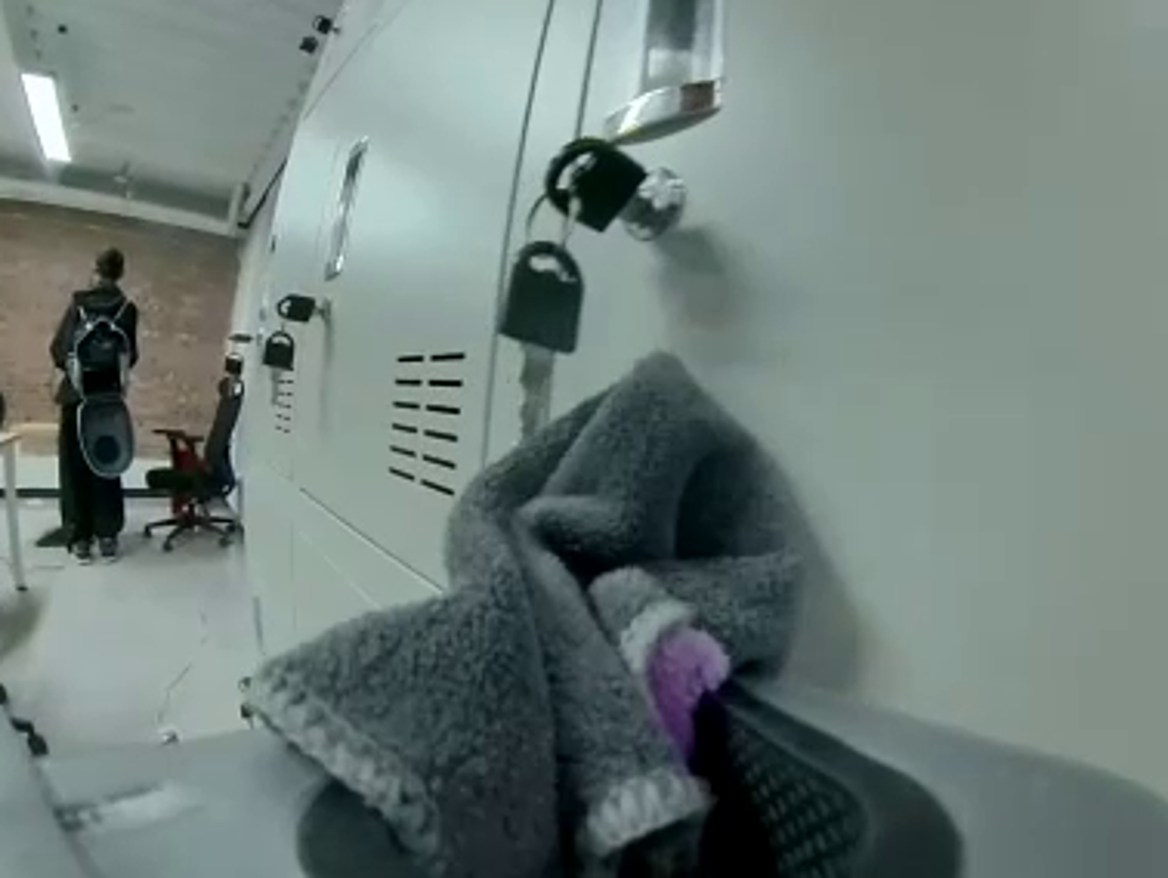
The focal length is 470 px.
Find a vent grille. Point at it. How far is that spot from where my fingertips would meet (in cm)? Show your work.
Where the fingertips would meet: pixel (606, 650), depth ≈ 10.7 cm
Vent grille: pixel (424, 425), depth ≈ 20.2 cm
Ahead = object depth − fingertip depth = 20.2 − 10.7 = 9.5 cm
Right of the fingertips ≈ -8.9 cm
Down from the fingertips ≈ -5.6 cm
Straight-line distance = √(ahead² + right² + down²) = √(9.5² + (-8.9)² + (-5.6)²) = 14.2 cm
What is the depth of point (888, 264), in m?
0.090
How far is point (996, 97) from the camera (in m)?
0.073
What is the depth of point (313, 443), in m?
0.314
